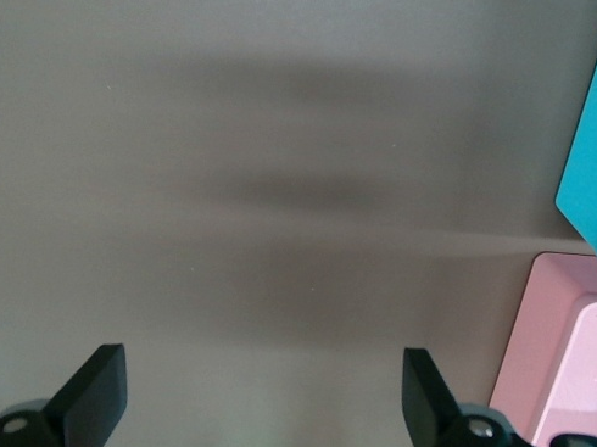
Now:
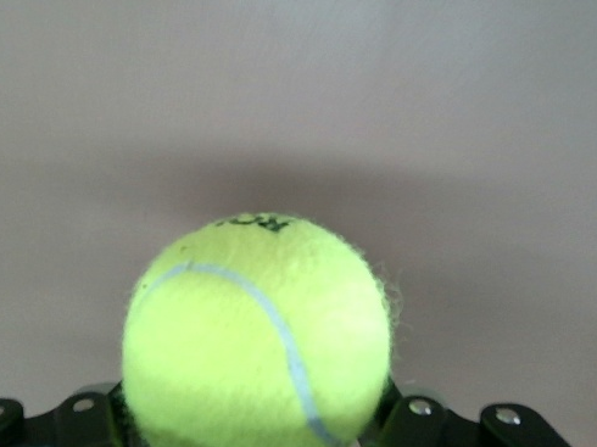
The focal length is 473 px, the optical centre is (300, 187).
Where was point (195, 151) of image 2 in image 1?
[190, 193]
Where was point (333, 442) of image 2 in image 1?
moved
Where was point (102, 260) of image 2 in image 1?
[152, 248]
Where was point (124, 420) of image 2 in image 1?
on the gripper
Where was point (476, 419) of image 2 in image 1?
on the gripper
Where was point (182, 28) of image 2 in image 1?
[175, 137]
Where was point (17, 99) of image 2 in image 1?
[98, 177]
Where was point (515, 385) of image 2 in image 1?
[366, 286]
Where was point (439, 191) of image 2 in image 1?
[312, 199]
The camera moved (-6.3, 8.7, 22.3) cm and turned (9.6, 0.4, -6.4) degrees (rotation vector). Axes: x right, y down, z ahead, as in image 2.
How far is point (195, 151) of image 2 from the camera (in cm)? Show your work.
Same point in image 1: (190, 193)
Lens distortion: small
With the camera's turn undone = (190, 193) rotated by (-9.6, -0.4, 6.4) degrees = (180, 260)
Parallax in y = 260 - 151 = 109 px
Pixels from centre = 260 - 187 = 73 px
Depth = (focal length · move down - pixels from centre · move ahead) / parallax = (473 · 8.7 - 73 · 22.3) / 109 = (4115.1 - 1627.9) / 109 = 2487.2 / 109 = 22.8 cm
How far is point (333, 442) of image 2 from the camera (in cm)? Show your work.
Same point in image 1: it moved, so can't triangulate
Depth ≈ 10.7 cm
